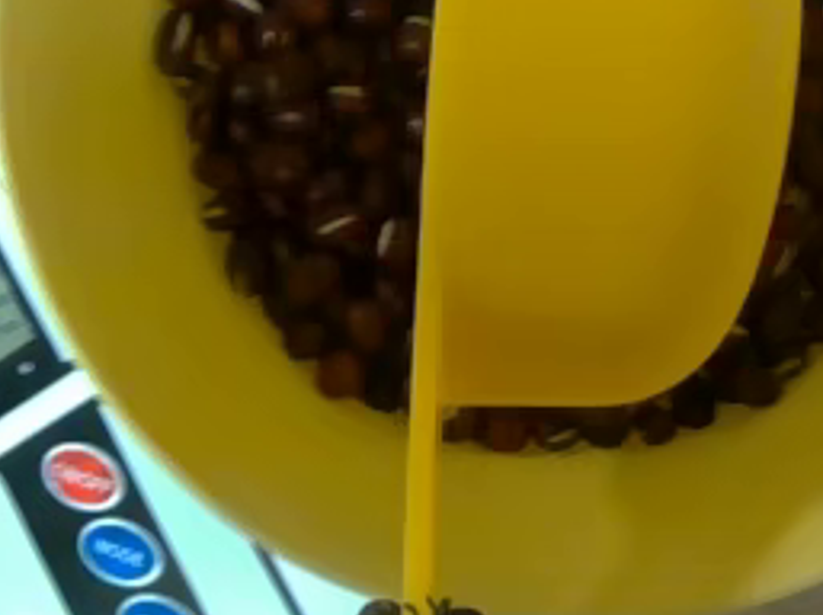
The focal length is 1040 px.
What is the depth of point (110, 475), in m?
0.175
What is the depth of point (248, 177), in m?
0.141
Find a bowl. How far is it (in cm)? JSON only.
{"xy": [296, 456], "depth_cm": 12.1}
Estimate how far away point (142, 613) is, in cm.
17.4
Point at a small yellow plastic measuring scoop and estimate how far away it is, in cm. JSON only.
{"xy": [616, 8], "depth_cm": 9.6}
